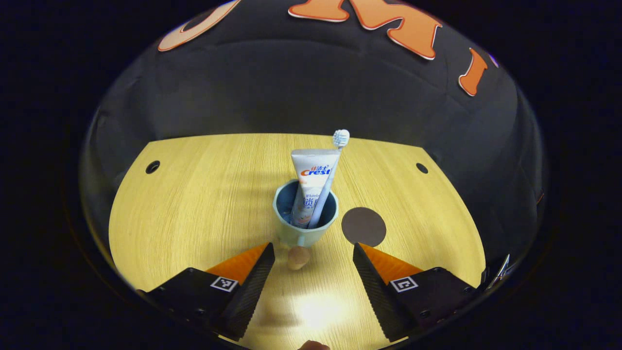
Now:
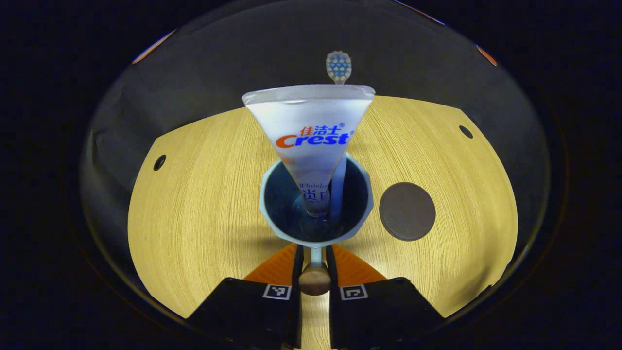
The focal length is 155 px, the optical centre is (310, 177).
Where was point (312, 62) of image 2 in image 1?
[306, 112]
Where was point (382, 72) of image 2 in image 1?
[353, 124]
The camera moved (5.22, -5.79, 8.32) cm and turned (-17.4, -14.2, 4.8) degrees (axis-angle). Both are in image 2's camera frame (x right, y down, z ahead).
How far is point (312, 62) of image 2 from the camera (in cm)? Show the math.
In image 1: (306, 112)
Lens distortion: too large to triangulate
Depth by eye ≈ 22.9 cm
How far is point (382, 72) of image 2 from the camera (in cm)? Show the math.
In image 1: (353, 124)
Lens distortion: too large to triangulate
Depth by eye ≈ 24.4 cm
